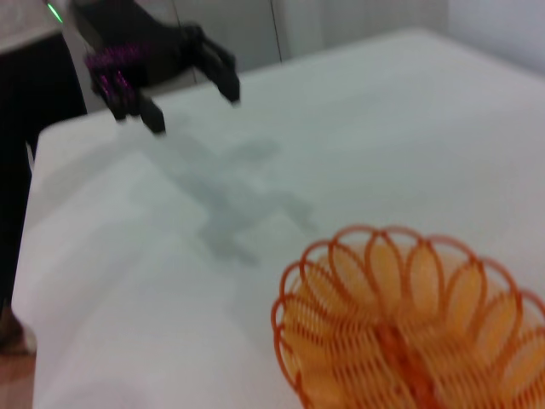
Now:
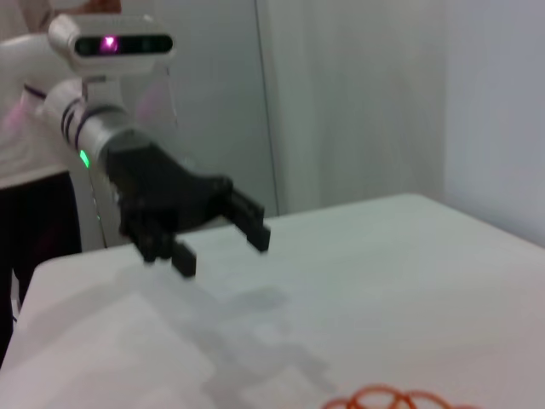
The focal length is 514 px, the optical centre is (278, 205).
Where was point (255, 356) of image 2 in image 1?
[249, 205]
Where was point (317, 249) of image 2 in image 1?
[309, 99]
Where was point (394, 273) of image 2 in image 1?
[383, 119]
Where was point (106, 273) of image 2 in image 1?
[107, 134]
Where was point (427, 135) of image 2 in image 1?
out of view
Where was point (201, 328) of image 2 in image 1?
[199, 182]
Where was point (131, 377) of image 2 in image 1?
[139, 228]
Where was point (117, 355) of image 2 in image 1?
[125, 210]
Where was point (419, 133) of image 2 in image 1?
out of view
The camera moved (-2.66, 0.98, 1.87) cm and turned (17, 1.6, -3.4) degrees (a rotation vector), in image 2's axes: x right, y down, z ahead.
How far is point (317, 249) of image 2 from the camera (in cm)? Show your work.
In image 1: (309, 99)
Lens distortion: small
Corrected for the turn = (309, 99) rotated by (-17, -1.6, 3.4) degrees = (296, 255)
Shift in x = 296 - 317 = -21 px
Pixels from centre = 296 - 278 = 18 px
Depth = (focal length * move right - pixels from centre * move ahead) / shift = (514 * (-2.66) - 18 * 1.87) / (-21) = (-1367.24 - 33.66) / (-21) = -1400.9 / (-21) = 66.7 cm
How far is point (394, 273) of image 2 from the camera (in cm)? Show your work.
In image 1: (383, 119)
Lens distortion: small
Corrected for the turn = (383, 119) rotated by (-17, -1.6, 3.4) degrees = (368, 279)
Shift in x = 368 - 394 = -26 px
Pixels from centre = 368 - 278 = 90 px
Depth = (focal length * move right - pixels from centre * move ahead) / shift = (514 * (-2.66) - 90 * 1.87) / (-26) = (-1367.24 - 168.3) / (-26) = -1535.54 / (-26) = 59.1 cm
